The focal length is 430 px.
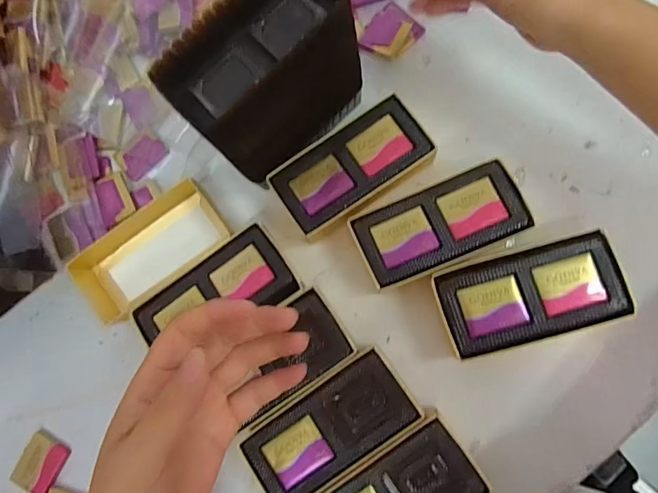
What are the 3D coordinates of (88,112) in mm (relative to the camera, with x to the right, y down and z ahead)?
(-208, -115, 373)

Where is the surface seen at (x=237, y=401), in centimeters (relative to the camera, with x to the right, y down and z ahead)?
(-5.1, 8.6, 24.0)

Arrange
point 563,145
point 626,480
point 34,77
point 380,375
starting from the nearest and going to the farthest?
point 380,375 → point 563,145 → point 34,77 → point 626,480

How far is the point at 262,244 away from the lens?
12.25 inches

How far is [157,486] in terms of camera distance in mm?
182

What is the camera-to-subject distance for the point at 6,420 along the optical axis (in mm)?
350

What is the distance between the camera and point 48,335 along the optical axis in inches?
13.95

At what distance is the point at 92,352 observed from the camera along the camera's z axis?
0.349 meters

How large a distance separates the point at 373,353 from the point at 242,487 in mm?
141

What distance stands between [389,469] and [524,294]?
0.467ft

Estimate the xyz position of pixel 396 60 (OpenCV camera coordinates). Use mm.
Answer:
(55, -152, 354)

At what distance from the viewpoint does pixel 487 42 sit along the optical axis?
34.5 cm

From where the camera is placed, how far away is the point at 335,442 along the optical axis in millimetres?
285

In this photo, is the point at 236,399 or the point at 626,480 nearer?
the point at 236,399

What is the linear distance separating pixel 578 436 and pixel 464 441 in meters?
0.075

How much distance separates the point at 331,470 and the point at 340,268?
13.8 centimetres

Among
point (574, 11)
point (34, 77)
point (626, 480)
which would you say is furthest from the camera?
point (626, 480)

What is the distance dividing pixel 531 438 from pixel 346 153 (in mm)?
237

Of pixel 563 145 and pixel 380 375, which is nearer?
pixel 380 375

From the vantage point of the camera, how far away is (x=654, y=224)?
0.308 metres

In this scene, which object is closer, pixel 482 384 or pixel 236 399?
pixel 236 399

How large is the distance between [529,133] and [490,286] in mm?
131

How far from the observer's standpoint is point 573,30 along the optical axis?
0.238m
